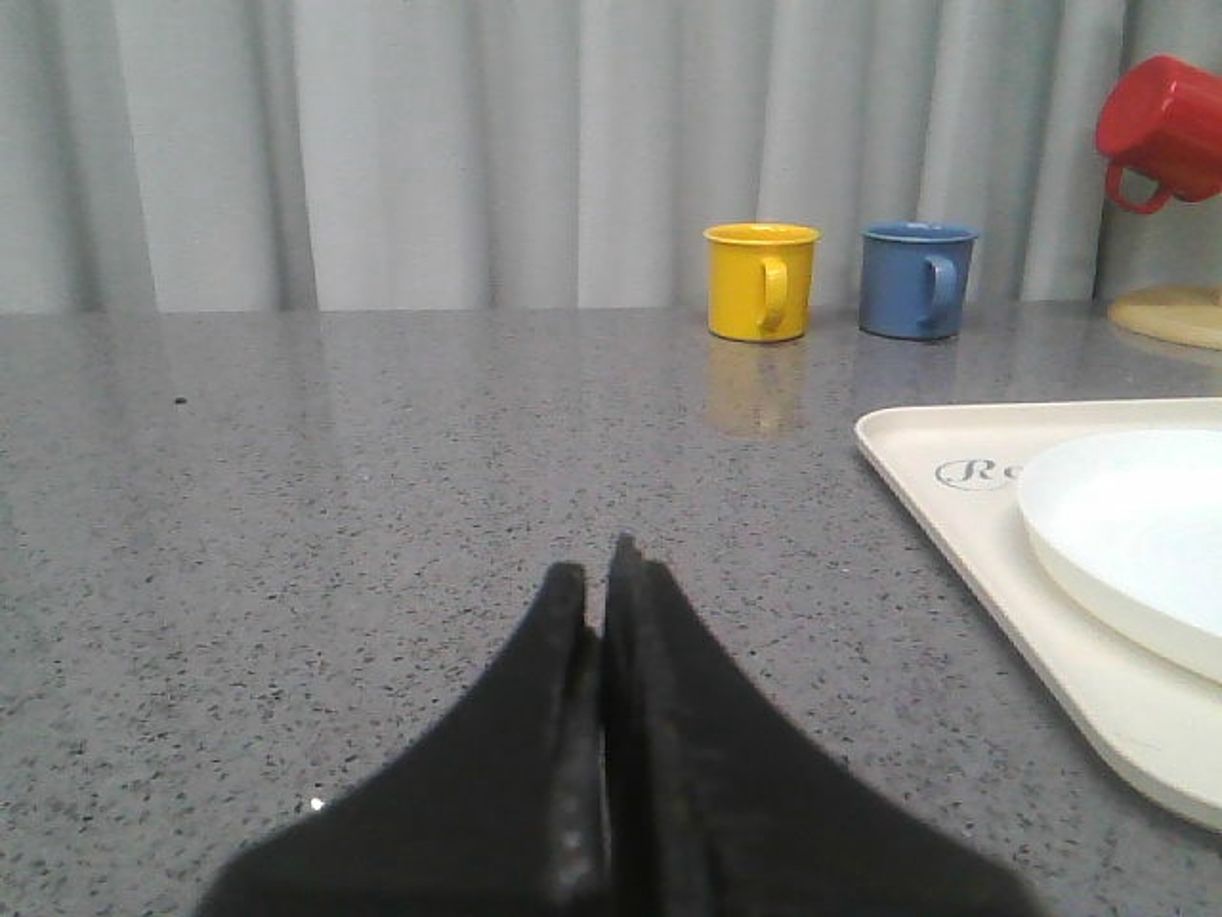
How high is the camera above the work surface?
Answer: It's 0.163 meters up.
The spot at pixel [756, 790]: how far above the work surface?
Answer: It's 0.114 meters up.
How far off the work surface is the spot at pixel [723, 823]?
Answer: Its height is 0.116 meters.
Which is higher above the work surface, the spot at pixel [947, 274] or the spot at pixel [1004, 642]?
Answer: The spot at pixel [947, 274] is higher.
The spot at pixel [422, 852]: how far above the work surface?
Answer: It's 0.118 meters up.
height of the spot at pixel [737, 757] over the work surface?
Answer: Its height is 0.113 meters.
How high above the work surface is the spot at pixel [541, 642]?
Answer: It's 0.109 meters up.
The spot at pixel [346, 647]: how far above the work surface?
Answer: It's 0.000 meters up.
